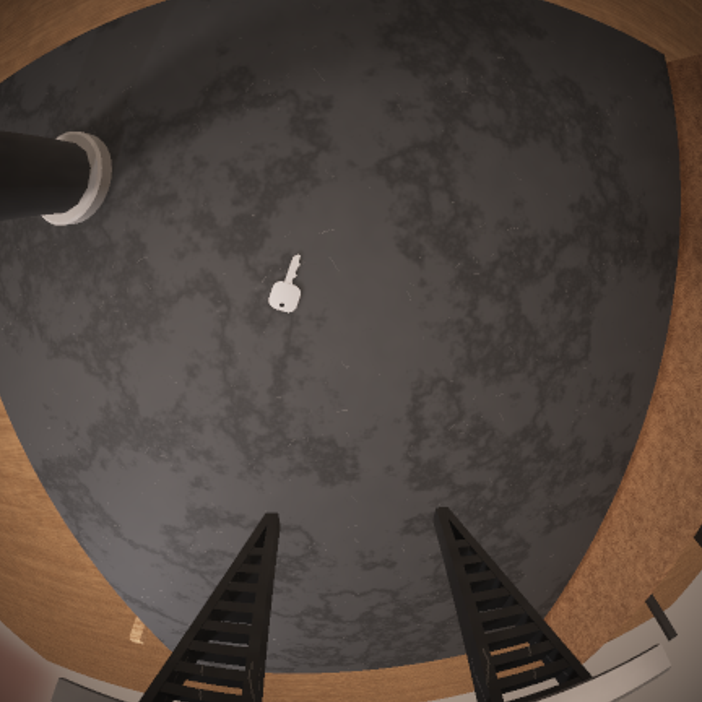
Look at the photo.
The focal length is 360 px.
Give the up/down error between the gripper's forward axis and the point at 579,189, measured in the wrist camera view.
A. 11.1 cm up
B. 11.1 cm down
A
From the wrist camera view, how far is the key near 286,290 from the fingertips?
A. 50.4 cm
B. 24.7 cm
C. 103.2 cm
B
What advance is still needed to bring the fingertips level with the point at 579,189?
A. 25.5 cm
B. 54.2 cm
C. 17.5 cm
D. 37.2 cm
A
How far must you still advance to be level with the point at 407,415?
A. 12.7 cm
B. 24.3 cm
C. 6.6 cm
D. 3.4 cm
B
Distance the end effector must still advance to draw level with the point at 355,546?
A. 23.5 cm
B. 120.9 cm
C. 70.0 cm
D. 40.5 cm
A
